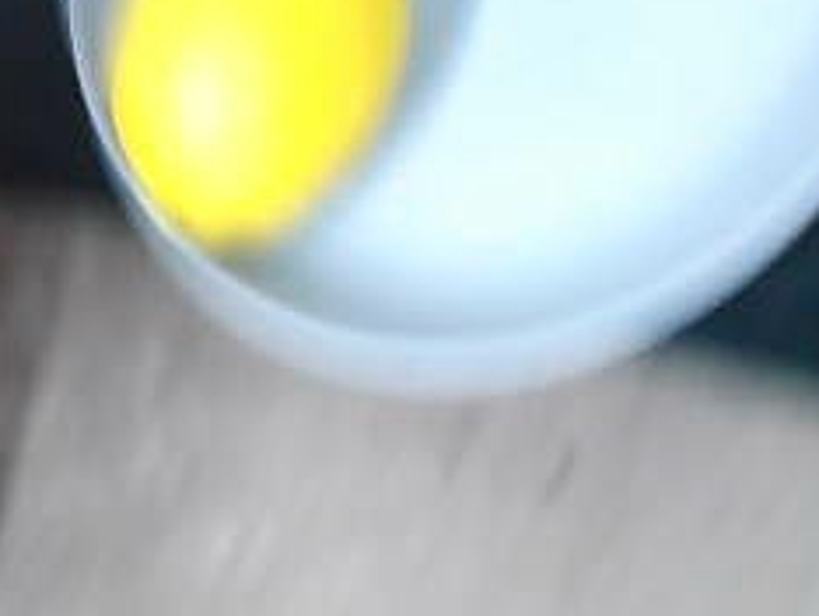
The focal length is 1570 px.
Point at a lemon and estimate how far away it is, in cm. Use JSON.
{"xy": [253, 40], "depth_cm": 31.3}
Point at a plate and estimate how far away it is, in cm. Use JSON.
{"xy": [701, 12], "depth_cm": 32.5}
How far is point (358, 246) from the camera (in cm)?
35.1
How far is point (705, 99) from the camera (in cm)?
32.5
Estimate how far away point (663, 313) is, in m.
0.315
